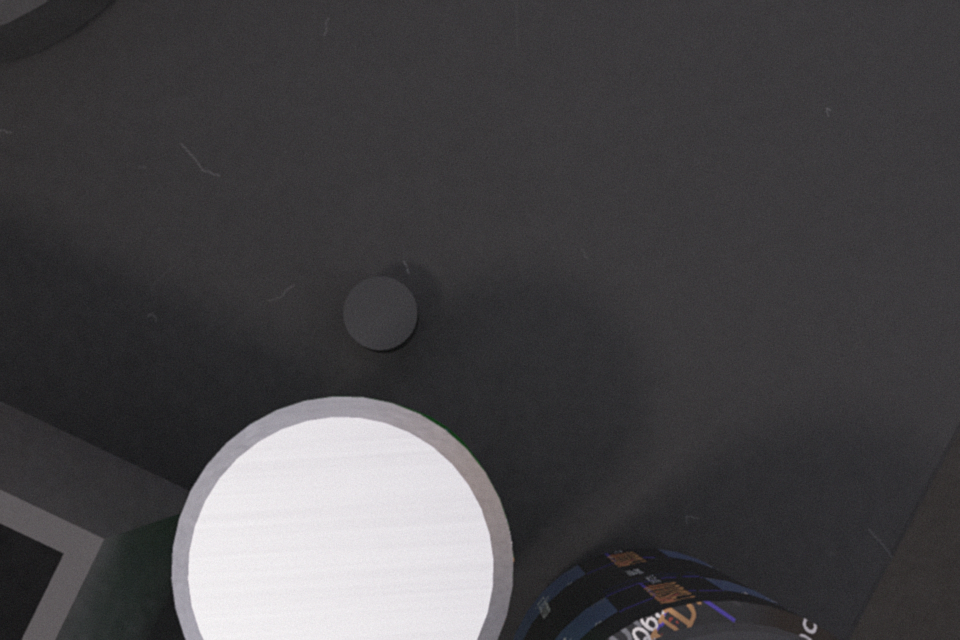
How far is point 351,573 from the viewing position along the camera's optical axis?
26.1 centimetres

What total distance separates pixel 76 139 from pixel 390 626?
195mm

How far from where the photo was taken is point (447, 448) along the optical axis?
0.265 metres

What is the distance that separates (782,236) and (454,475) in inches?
6.54

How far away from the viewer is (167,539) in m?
0.335

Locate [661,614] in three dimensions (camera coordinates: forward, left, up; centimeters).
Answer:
(26.6, -3.5, -5.7)

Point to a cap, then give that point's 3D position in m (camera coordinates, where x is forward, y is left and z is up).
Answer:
(381, 314), at (0.368, 0.026, 0.001)

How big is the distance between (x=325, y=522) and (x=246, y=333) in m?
0.134

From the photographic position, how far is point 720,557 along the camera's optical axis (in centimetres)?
38.4

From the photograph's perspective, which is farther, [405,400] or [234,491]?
[405,400]

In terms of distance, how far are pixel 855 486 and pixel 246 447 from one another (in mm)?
196

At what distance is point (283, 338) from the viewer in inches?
15.20

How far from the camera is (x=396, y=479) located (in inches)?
10.33

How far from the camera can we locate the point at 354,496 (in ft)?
0.860

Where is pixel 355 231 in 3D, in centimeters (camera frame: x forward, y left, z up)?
(38.9, 3.5, 2.5)

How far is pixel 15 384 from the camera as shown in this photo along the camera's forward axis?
384 mm

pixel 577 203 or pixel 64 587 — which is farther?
pixel 577 203

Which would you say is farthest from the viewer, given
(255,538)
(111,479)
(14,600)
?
(14,600)
